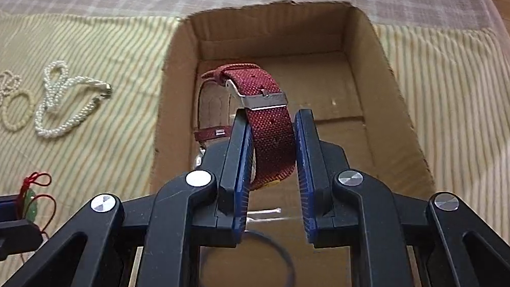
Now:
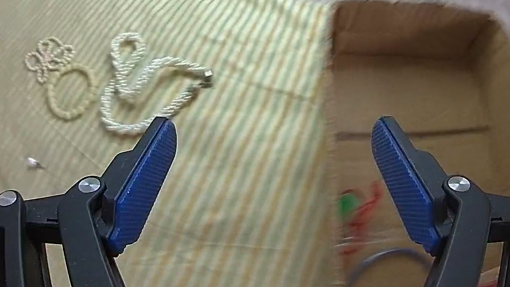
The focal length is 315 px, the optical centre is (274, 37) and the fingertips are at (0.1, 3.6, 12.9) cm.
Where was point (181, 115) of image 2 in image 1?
[87, 121]
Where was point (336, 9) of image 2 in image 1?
[190, 22]
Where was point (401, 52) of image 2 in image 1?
[274, 52]
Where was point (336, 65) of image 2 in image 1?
[201, 71]
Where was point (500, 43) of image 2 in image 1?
[363, 31]
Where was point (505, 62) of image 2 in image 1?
[368, 49]
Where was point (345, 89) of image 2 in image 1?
[206, 92]
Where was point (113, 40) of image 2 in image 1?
[46, 68]
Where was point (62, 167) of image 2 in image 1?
[10, 167]
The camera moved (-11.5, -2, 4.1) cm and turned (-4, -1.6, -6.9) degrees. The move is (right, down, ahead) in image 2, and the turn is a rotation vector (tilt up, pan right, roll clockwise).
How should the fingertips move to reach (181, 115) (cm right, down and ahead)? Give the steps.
Match in image 1: (87, 121)
Lens distortion: too large to triangulate
Estimated depth ≈ 24.1 cm
Right of the camera ≈ -7.5 cm
Down from the camera ≈ 6.3 cm
From the fingertips = (right, down, depth) - fingertips = (-7.5, 6.3, 24.1) - (0.1, 3.6, 12.9) = (-7.6, 2.7, 11.2) cm
If I closed now, would that point be between the fingertips? no
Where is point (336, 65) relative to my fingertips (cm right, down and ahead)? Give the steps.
Match in image 1: (201, 71)
Lens distortion: small
With the camera's turn undone = (201, 71) rotated by (4, 1.6, 6.9) degrees = (208, 40)
Parallax in x = 208 - 336 = -128 px
Pixels from centre = 208 - 274 = -66 px
Depth = (focal length · move right - pixels from centre · move ahead) / parallax = (315 · (-11.5) - (-66) · 4.1) / (-128) = (-3622.5 - (-270.6)) / (-128) = -3351.9 / (-128) = 26.2 cm
Right of the camera = (x - centre x) · depth / focal length = (336 - 274) · 26.2 / 315 = 5.2 cm
Down from the camera = (y - centre y) · depth / focal length = (65 - 37) · 26.2 / 315 = 2.3 cm
From the fingertips = (right, down, depth) - fingertips = (5.2, 2.3, 26.2) - (0.1, 3.6, 12.9) = (5.1, -1.3, 13.3) cm
If I closed now, would that point be between the fingertips? no
